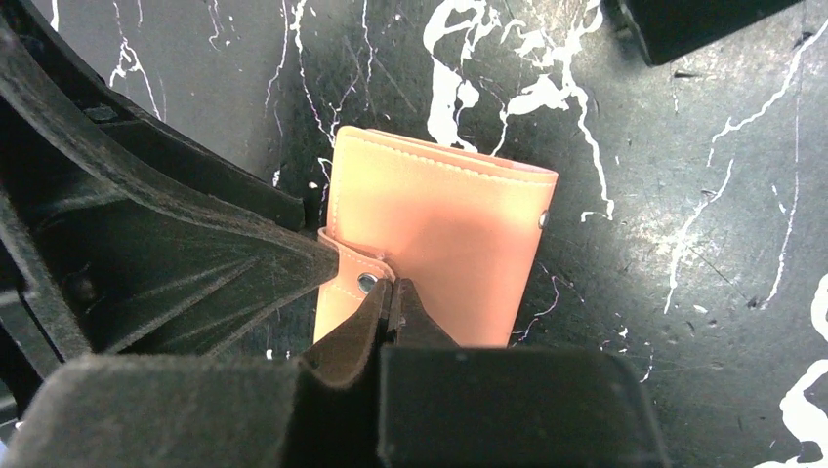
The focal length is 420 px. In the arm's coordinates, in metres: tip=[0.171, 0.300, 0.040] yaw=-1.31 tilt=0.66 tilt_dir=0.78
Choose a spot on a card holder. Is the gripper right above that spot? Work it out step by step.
Card holder: at (443, 218)
Going straight down, the gripper lands at: (418, 263)
Offset right in the picture ≈ 0.016 m
Offset up in the picture ≈ 0.025 m
Picture right, in the arm's axes = (cos(yaw), sin(yaw)) = (cos(-1.31), sin(-1.31)) = (0.258, -0.966)
Picture up, in the arm's axes = (-sin(yaw), cos(yaw)) = (0.966, 0.258)
Move = offset right × picture right + offset up × picture up = 0.016 × (0.258, -0.966) + 0.025 × (0.966, 0.258) = (0.028, -0.009) m
Target = tip + move = (0.171, 0.300) + (0.028, -0.009) = (0.199, 0.291) m
Distance to move = √(0.028² + (-0.009)²) = 0.029 m
Lined up (within 0.02 m)? 0.029 ≥ 0.02, so no
